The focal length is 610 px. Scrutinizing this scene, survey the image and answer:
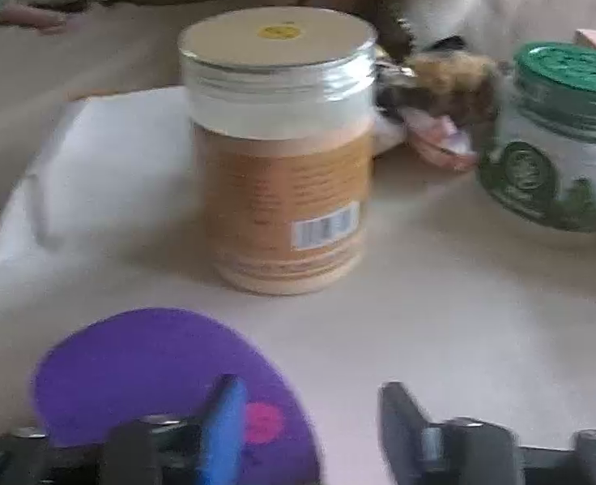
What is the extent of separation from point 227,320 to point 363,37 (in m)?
0.121

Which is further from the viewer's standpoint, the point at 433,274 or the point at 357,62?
the point at 433,274

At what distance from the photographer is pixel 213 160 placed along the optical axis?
211 millimetres

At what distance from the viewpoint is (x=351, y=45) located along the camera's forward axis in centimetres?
20.6

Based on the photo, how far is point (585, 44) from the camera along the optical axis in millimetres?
330

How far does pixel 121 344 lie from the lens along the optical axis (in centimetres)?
18.2

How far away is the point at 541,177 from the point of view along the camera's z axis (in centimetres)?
24.2

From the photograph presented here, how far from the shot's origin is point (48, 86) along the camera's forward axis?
0.607m

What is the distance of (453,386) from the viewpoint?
21.2 centimetres

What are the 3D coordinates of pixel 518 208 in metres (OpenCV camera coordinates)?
(0.097, -0.015, 0.255)

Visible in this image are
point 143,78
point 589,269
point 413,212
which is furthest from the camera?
point 143,78

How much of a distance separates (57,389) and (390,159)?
0.759 feet

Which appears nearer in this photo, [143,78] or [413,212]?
[413,212]

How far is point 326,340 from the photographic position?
0.231 metres

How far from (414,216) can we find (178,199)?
0.121 meters

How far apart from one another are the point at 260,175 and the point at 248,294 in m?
0.061

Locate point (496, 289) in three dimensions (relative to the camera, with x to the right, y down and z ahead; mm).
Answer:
(86, 20, 252)

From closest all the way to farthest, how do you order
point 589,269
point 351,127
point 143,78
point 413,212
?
1. point 351,127
2. point 589,269
3. point 413,212
4. point 143,78

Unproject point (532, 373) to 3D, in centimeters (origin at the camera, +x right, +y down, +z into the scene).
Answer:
(8.9, 4.9, 21.4)

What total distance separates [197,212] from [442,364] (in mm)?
145

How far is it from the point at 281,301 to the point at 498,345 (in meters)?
0.090

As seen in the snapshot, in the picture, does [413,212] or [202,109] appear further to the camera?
[413,212]

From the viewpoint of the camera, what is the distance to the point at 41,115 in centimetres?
55.5
